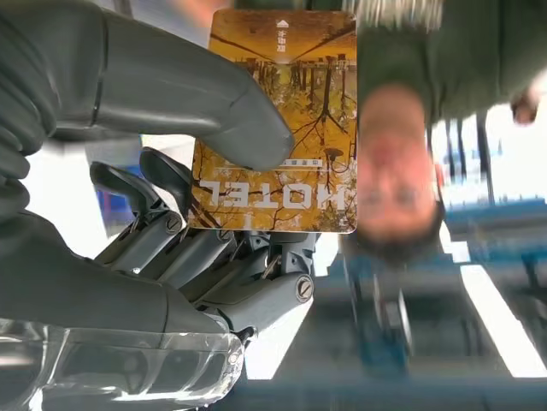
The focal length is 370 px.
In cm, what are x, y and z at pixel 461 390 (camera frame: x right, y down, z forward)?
(102.7, 100.8, 195.7)

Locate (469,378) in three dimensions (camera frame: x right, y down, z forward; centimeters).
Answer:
(107.5, 94.3, 195.9)

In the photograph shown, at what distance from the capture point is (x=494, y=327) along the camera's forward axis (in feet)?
7.730

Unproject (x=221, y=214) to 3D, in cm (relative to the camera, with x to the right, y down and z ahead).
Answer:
(-1.7, 0.3, 12.1)

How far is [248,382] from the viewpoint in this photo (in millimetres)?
2289

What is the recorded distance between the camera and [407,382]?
2.041m

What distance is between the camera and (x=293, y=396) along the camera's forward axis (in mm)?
2196

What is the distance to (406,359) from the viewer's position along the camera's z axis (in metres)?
2.080

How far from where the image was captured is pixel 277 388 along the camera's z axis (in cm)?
223.5

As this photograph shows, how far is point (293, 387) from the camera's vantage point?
7.241 ft

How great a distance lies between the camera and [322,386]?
216.2cm

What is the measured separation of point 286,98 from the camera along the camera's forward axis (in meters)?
0.131
